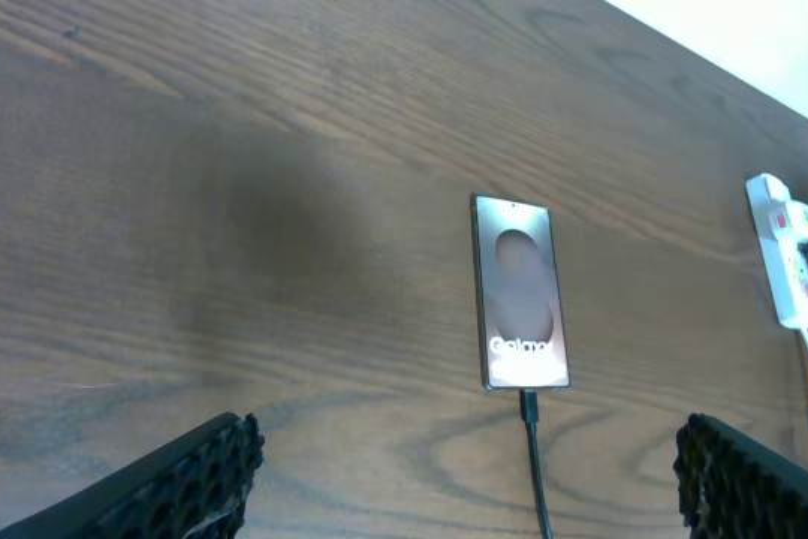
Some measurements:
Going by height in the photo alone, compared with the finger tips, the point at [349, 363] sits higher.
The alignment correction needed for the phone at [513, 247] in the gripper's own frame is 3.8 cm right and 9.1 cm down.
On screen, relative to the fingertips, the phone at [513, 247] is higher.
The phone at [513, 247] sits 32.4 cm from the gripper's fingertips.
